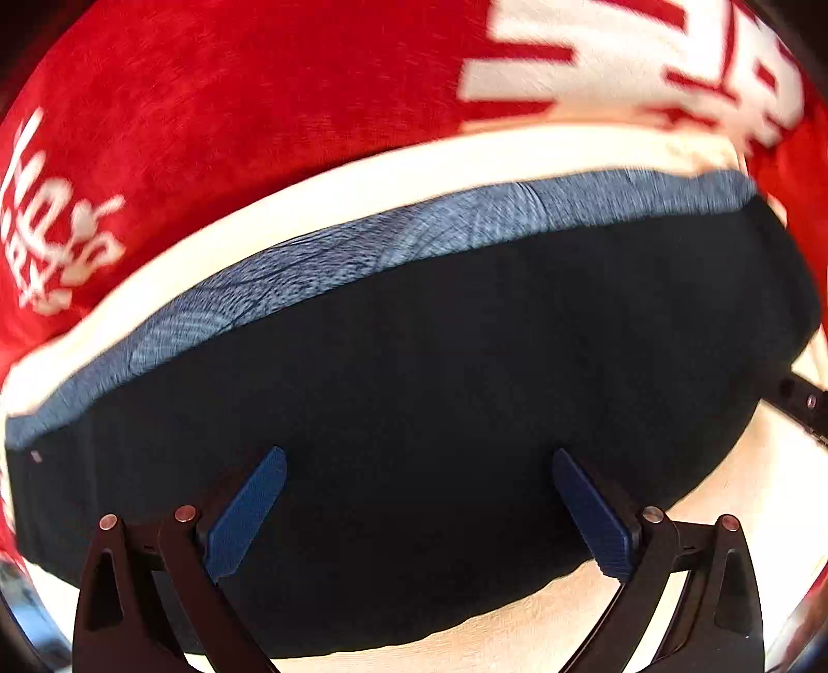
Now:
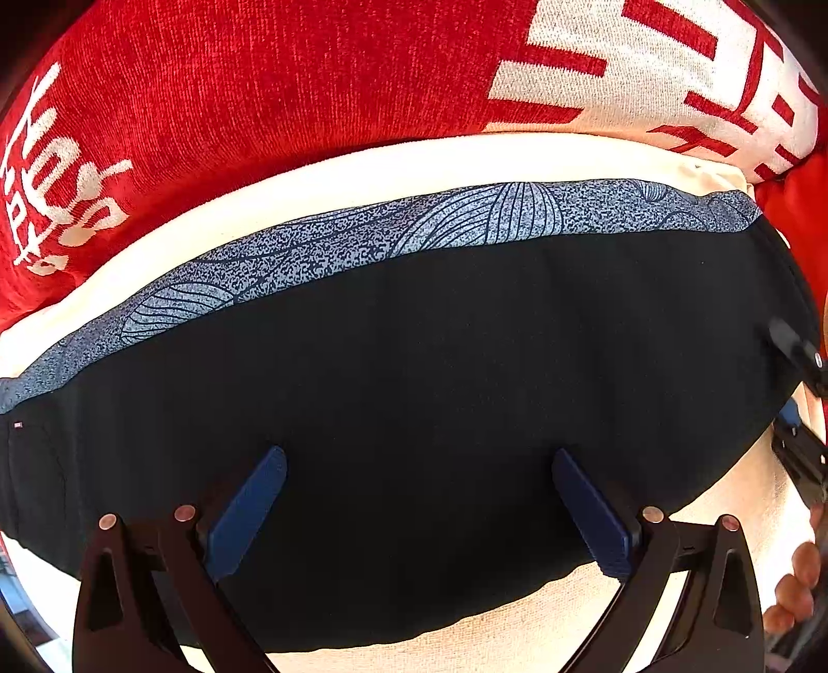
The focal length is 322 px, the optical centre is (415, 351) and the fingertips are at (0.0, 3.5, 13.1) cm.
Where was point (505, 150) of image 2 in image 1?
[485, 150]
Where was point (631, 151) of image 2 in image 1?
[616, 137]
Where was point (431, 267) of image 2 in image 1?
[417, 278]
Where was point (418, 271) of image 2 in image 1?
[405, 282]
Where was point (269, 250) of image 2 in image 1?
[261, 274]
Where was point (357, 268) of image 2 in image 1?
[345, 285]
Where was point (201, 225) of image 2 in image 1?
[196, 253]
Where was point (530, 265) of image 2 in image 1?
[517, 266]
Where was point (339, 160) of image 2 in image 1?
[320, 178]
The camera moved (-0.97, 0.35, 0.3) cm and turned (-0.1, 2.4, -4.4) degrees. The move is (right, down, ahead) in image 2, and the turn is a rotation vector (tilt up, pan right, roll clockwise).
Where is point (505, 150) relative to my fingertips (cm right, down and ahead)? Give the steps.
Same point in image 1: (485, 150)
Lens distortion: too large to triangulate
Depth by eye: about 15.2 cm
Right of the camera: about 5.1 cm
Down from the camera: about -11.4 cm
Offset = (right, down, depth) - fingertips = (5.1, -11.4, 15.2) - (0.0, 3.5, 13.1) = (5.1, -14.9, 2.1) cm
Between the fingers? no
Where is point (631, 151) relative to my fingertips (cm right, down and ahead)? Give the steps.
Same point in image 1: (616, 137)
Lens distortion: too large to triangulate
Depth by eye: about 15.8 cm
Right of the camera: about 15.5 cm
Down from the camera: about -14.4 cm
Offset = (right, down, depth) - fingertips = (15.5, -14.4, 15.8) - (0.0, 3.5, 13.1) = (15.5, -17.9, 2.7) cm
Between the fingers? no
